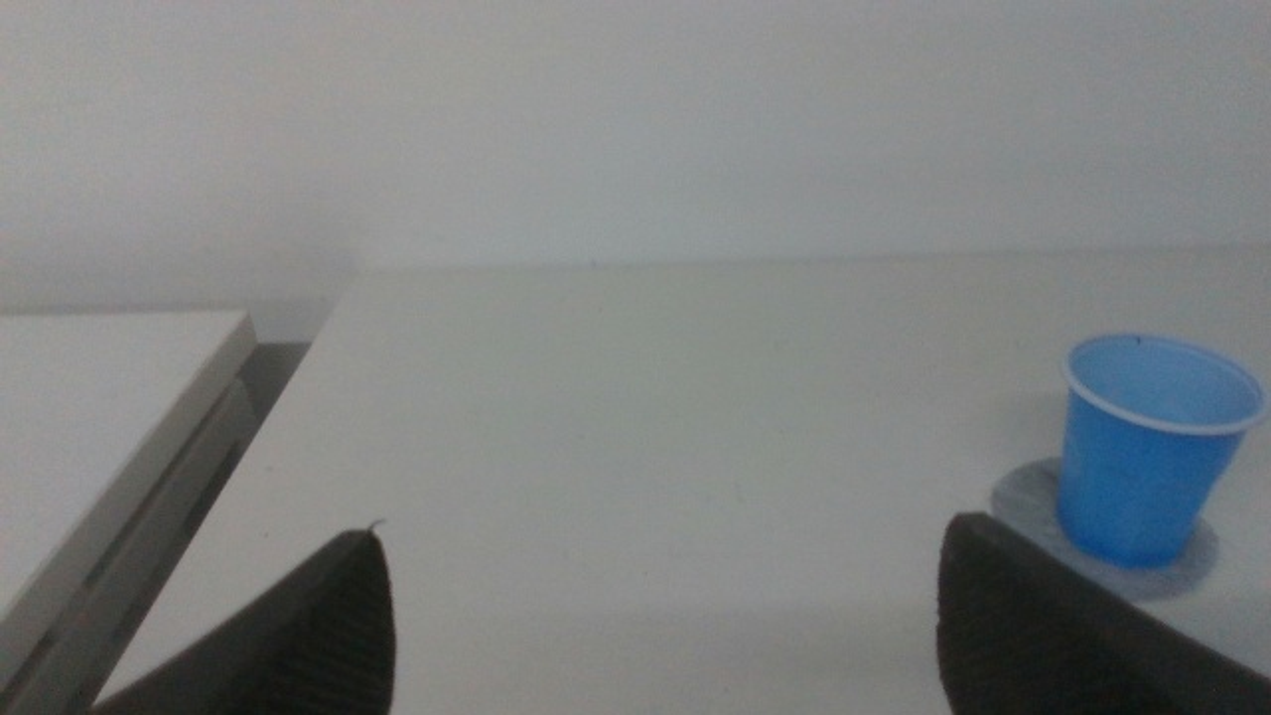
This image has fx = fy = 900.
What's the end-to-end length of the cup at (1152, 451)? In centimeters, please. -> Roughly 9.2 centimeters at its longest.
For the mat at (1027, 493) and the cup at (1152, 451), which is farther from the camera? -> The mat is the more distant one.
